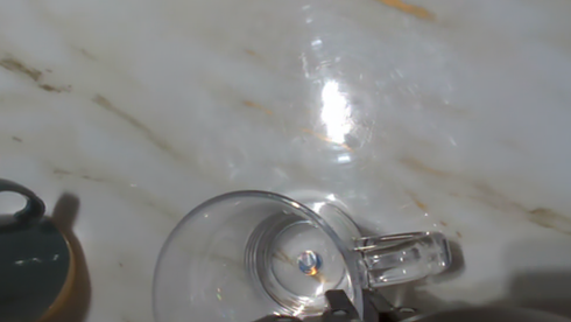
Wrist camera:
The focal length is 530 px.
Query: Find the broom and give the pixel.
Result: broom not found
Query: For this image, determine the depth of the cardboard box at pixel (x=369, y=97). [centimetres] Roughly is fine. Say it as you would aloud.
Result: not visible
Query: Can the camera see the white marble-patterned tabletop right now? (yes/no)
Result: yes
